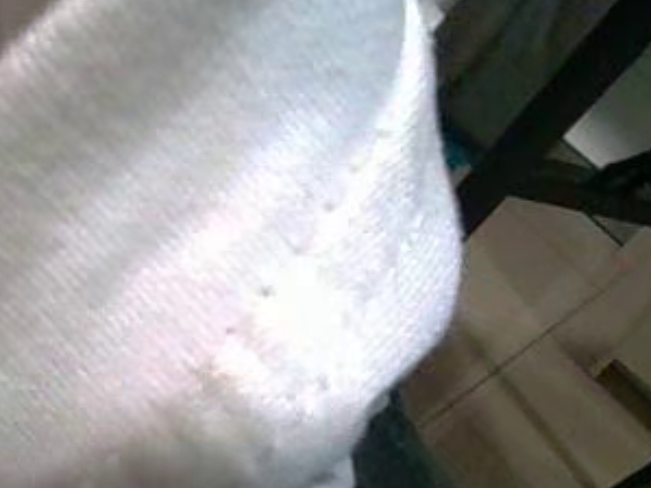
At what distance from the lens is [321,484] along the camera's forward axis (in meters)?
0.065

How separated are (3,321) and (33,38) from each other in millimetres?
18

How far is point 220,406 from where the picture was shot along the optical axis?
0.056 meters

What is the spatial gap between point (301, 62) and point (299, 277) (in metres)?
0.014

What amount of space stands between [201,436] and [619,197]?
695 mm

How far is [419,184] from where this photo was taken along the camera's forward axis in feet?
0.211

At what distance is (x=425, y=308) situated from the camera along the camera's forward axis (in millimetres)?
65

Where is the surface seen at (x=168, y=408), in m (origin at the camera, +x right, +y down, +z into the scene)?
(-0.010, 0.011, 0.056)

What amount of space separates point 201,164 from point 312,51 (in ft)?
0.035

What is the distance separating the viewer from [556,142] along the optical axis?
0.653 metres

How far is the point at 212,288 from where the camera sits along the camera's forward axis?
0.058 meters

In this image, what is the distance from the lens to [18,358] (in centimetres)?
5.5

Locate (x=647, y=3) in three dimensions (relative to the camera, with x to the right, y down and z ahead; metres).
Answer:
(0.195, -0.146, 0.590)

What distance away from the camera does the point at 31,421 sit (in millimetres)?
55

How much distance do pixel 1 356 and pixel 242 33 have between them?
26 mm

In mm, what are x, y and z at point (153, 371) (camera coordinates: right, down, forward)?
(-11, 8, 56)

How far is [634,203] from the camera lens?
2.370ft
